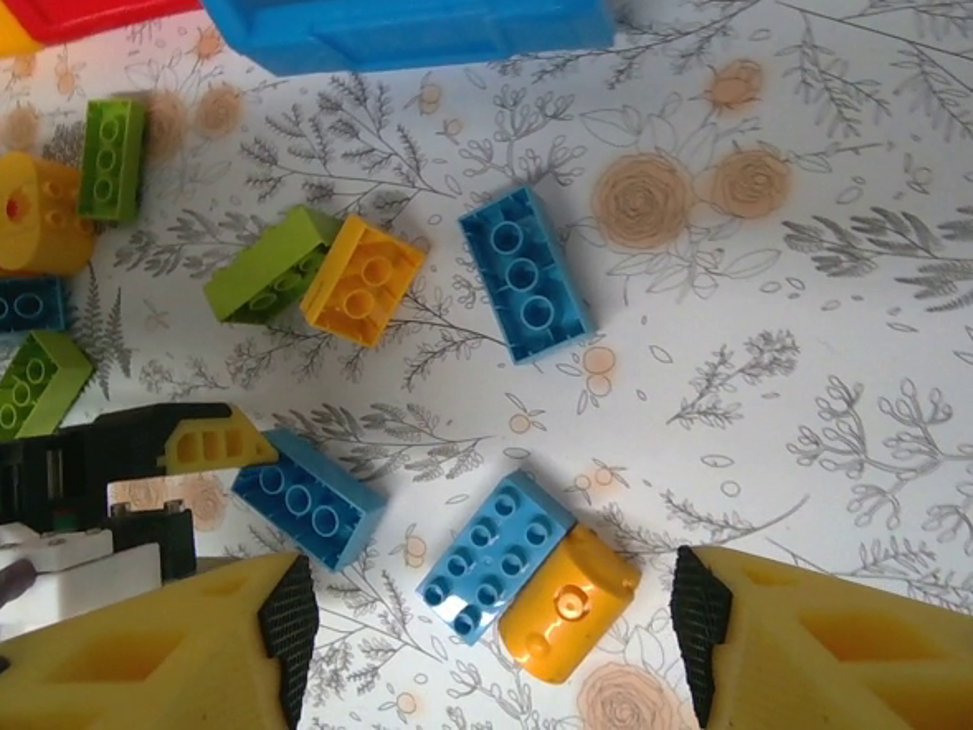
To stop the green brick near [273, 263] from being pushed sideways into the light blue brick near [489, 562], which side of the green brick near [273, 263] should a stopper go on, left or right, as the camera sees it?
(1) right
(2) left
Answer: 1
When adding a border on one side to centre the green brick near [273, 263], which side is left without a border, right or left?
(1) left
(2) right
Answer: 2
